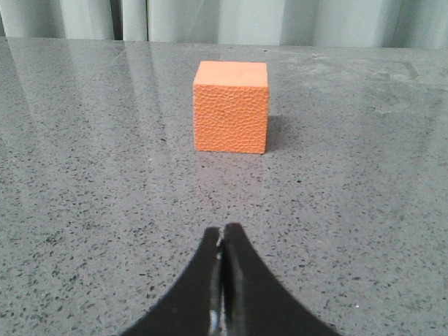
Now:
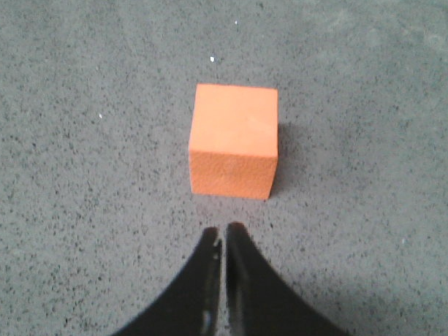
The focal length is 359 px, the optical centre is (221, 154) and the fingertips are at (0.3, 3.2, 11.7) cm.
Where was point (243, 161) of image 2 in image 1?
[240, 95]
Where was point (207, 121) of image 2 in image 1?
[209, 73]
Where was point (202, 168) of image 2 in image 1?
[205, 109]
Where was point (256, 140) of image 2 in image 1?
[249, 80]
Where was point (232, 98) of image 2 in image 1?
[230, 65]
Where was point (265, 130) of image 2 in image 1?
[257, 77]
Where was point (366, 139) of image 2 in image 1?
[350, 123]
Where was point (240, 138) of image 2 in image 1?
[236, 79]
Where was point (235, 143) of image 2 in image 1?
[232, 82]
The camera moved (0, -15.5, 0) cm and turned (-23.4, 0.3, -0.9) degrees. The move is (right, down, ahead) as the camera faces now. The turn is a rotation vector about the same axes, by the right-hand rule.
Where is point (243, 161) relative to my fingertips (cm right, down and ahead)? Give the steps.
In image 1: (240, 95)
Lens distortion: small
Corrected for the turn = (240, 95) rotated by (23.4, -0.3, 0.9) degrees = (244, -76)
Shift in y = -76 - 161 = -237 px
Pixels from centre = -76 - 154 = -230 px
Depth = (focal length * move down - pixels from centre * move ahead) / shift = (359 * (-15.5) - (-230) * 0) / (-237) = (-5564.5 - 0) / (-237) = -5564.5 / (-237) = 23.5 cm
Right of the camera = (x - centre x) * depth / focal length = (243 - 221) * 23.5 / 359 = 1.4 cm
Down from the camera = (y - centre y) * depth / focal length = (161 - 154) * 23.5 / 359 = 0.5 cm
From the fingertips = (right, down, depth) - fingertips = (1.4, 0.5, 23.5) - (0.3, 3.2, 11.7) = (1.1, -2.7, 11.8) cm
Would the fingertips close on that exact spot? no
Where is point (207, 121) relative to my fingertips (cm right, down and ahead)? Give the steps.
In image 1: (209, 73)
Lens distortion: small
Corrected for the turn = (209, 73) rotated by (23.4, -0.3, 0.9) degrees = (207, -108)
Shift in y = -108 - 121 = -229 px
Pixels from centre = -108 - 154 = -262 px
Depth = (focal length * move down - pixels from centre * move ahead) / shift = (359 * (-15.5) - (-262) * 0) / (-229) = (-5564.5 - 0) / (-229) = -5564.5 / (-229) = 24.3 cm
Right of the camera = (x - centre x) * depth / focal length = (207 - 221) * 24.3 / 359 = -0.9 cm
Down from the camera = (y - centre y) * depth / focal length = (121 - 154) * 24.3 / 359 = -2.2 cm
From the fingertips = (right, down, depth) - fingertips = (-0.9, -2.2, 24.3) - (0.3, 3.2, 11.7) = (-1.2, -5.4, 12.6) cm
Would the fingertips close on that exact spot? no
